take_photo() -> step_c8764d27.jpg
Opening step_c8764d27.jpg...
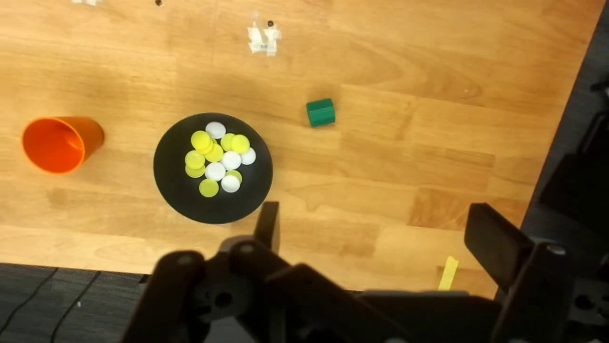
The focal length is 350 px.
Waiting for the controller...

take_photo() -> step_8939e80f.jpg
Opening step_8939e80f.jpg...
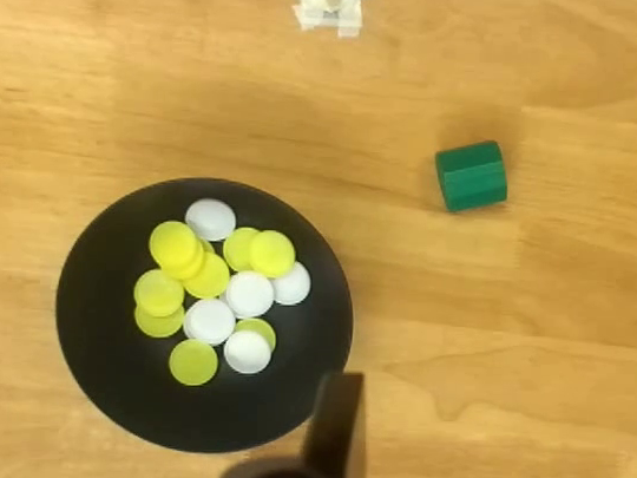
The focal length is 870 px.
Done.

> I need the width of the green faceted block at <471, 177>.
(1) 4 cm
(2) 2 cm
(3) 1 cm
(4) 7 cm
1
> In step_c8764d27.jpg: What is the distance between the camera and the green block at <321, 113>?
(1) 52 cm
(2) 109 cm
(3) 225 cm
1
